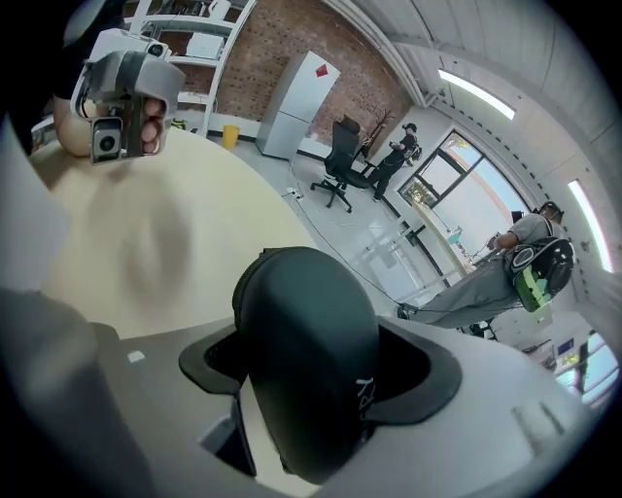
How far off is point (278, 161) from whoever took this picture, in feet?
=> 6.9 feet.
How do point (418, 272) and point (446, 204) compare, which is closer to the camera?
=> Point (418, 272).
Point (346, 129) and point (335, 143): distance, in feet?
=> 1.0 feet.
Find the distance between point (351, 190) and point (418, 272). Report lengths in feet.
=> 6.7 feet.
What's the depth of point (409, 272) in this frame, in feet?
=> 6.7 feet.
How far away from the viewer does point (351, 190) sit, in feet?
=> 9.5 feet.
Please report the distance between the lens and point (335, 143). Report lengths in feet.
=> 5.6 feet.
